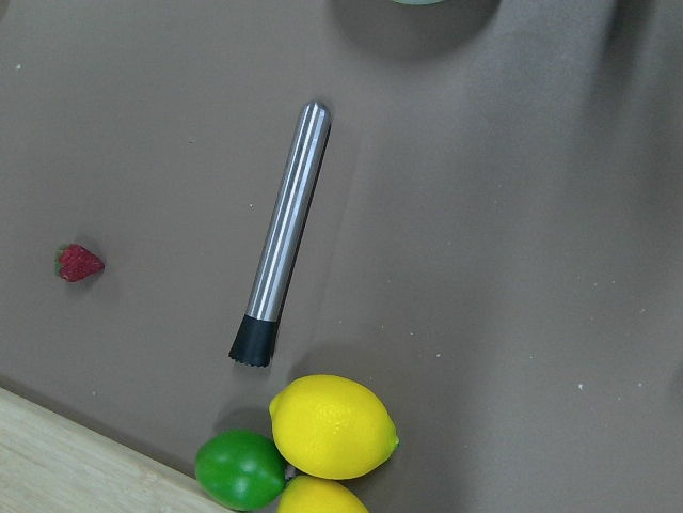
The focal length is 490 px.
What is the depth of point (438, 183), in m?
0.37
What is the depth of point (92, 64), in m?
0.45
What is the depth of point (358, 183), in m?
0.39
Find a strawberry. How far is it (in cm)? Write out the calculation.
Position in the image: (75, 262)
Endpoints: (80, 245), (80, 279)
Span in pixels = 279 - 245 = 34 px
True span ≈ 2.9 cm
Distance = focal length * true span / span in pixels = 490 * 2.9 / 34 = 41.8 cm
